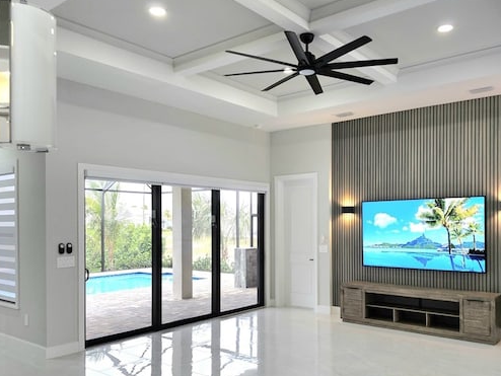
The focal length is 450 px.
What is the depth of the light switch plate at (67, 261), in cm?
494.5
